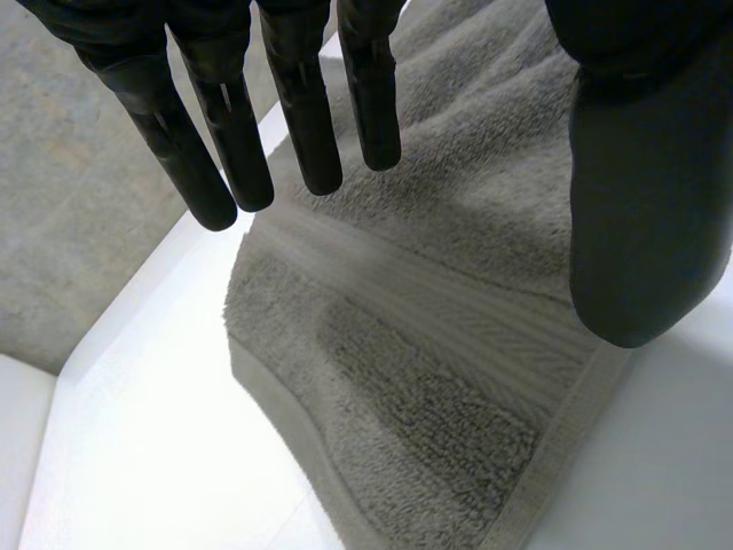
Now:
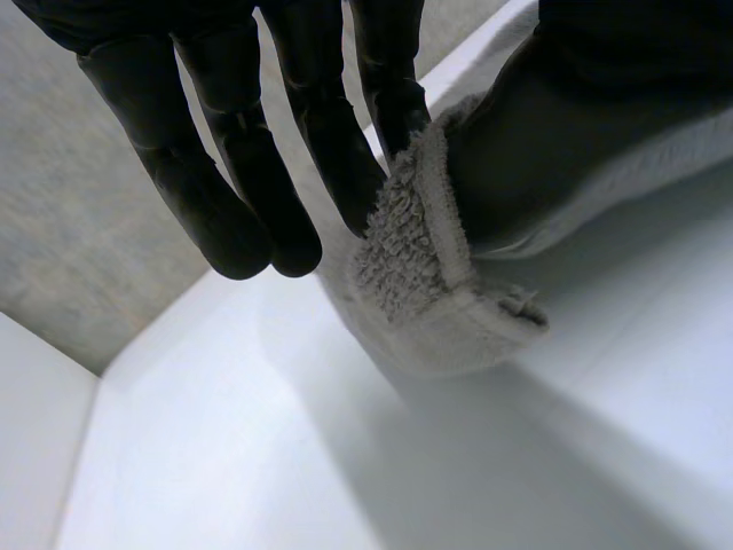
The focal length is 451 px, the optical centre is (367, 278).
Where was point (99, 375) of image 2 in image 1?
[56, 374]
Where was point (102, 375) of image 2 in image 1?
[59, 373]
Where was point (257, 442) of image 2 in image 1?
[179, 422]
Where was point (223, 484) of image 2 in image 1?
[152, 466]
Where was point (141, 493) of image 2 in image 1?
[87, 484]
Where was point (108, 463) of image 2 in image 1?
[61, 460]
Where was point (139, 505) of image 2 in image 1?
[84, 497]
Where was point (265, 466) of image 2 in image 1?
[185, 445]
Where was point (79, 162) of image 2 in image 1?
out of view
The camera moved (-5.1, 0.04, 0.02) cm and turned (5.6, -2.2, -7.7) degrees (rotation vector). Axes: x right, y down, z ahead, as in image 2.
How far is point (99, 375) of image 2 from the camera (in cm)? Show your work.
In image 1: (56, 374)
Lens distortion: small
With the camera's turn undone = (56, 374) rotated by (-5.6, 2.2, 7.7) degrees = (62, 376)
Shift in x = 62 - 99 = -37 px
Pixels from centre = 62 - 367 = -305 px
Depth = (focal length * move right - pixels from centre * move ahead) / shift = (451 * (-5.1) - (-305) * 0.02) / (-37) = (-2300.1 - (-6.1)) / (-37) = -2294 / (-37) = 62.0 cm
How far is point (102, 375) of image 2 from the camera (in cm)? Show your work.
In image 1: (59, 373)
Lens distortion: small
With the camera's turn undone = (59, 373) rotated by (-5.6, 2.2, 7.7) degrees = (65, 376)
Shift in x = 65 - 102 = -37 px
Pixels from centre = 65 - 367 = -302 px
Depth = (focal length * move right - pixels from centre * move ahead) / shift = (451 * (-5.1) - (-302) * 0.02) / (-37) = (-2300.1 - (-6.04)) / (-37) = -2294.06 / (-37) = 62.0 cm
